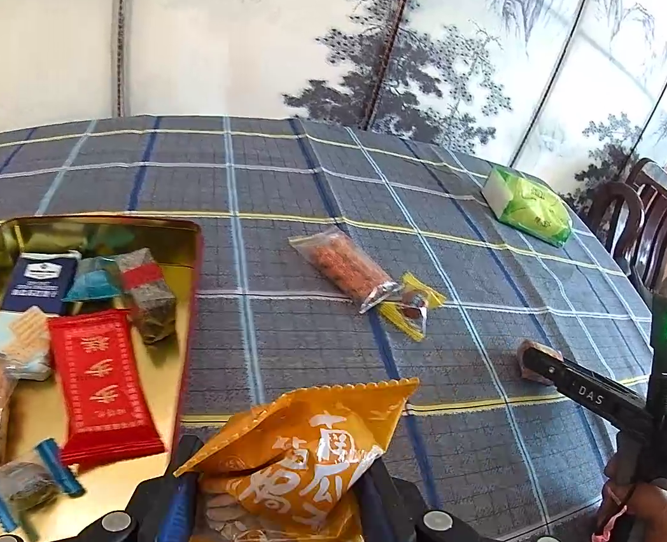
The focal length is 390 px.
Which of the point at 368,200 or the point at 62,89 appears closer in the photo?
the point at 368,200

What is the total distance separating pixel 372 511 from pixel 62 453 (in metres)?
0.182

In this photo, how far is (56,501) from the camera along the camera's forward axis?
0.494ft

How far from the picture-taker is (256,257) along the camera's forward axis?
1.122 feet

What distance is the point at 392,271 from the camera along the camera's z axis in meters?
0.380

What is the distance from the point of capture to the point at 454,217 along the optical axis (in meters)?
0.510

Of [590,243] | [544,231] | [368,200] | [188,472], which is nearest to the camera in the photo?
[188,472]

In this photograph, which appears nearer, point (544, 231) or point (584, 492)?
point (584, 492)

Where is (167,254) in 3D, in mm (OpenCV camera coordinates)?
(-131, -17, 295)

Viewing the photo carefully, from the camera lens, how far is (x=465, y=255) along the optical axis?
1.459 ft

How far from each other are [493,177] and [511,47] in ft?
1.477

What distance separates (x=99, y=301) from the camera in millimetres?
252

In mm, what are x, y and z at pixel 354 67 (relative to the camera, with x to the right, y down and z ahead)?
(54, -408, 708)

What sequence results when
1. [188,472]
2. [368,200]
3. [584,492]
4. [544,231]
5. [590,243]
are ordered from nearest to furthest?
[188,472] < [584,492] < [368,200] < [544,231] < [590,243]

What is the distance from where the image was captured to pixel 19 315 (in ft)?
0.693

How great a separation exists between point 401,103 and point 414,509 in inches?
33.04

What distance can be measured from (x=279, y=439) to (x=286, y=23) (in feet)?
2.404

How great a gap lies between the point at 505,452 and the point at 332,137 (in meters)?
0.505

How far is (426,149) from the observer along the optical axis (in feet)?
2.246

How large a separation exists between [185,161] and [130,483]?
37.8cm

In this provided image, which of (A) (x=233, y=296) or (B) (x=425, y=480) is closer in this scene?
(B) (x=425, y=480)

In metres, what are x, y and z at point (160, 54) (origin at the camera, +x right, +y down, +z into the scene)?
(-0.292, -0.417, 0.594)

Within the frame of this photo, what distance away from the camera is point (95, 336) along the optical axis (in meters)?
0.219
